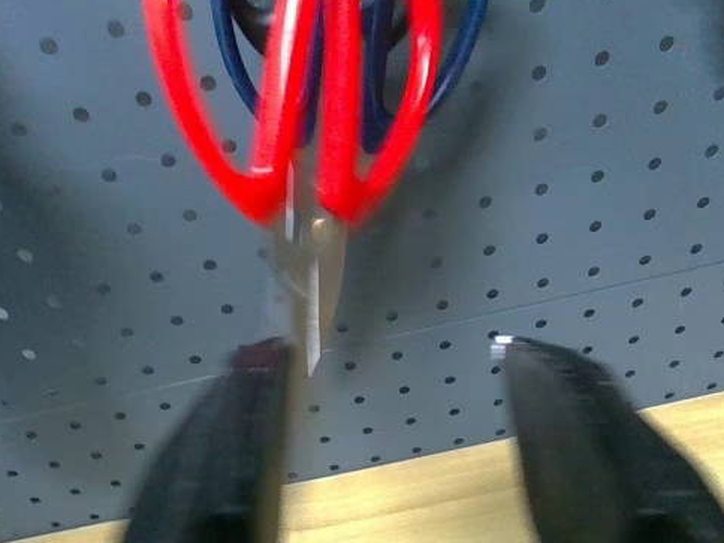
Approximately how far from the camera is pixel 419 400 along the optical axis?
31.7cm

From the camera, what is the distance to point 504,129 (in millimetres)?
239

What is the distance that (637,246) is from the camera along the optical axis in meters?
0.275

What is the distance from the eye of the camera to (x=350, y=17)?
12.6 centimetres

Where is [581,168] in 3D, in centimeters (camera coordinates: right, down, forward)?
(9.2, -4.3, 25.1)

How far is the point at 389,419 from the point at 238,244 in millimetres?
134

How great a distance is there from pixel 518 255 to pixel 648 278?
2.72 inches

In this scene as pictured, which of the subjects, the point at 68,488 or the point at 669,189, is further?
the point at 68,488

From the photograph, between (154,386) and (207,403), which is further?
(154,386)

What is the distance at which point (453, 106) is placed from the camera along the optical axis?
0.761 ft

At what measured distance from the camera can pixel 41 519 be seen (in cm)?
35.1

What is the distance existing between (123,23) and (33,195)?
0.080 metres

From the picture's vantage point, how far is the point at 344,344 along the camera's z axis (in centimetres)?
29.2

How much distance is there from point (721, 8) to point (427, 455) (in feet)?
0.837

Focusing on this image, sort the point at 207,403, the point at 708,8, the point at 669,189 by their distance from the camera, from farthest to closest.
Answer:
the point at 669,189 → the point at 708,8 → the point at 207,403

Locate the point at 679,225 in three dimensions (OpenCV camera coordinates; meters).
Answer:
(0.144, -0.021, 0.271)

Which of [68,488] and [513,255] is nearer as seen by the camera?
[513,255]

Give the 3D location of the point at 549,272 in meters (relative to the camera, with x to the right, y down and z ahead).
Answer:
(0.088, 0.001, 0.278)

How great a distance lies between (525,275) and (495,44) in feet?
0.349

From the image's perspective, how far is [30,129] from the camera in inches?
8.73

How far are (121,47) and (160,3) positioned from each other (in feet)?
0.300

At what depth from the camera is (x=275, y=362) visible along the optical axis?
0.300 ft

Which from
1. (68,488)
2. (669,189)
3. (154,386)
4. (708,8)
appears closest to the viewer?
(708,8)
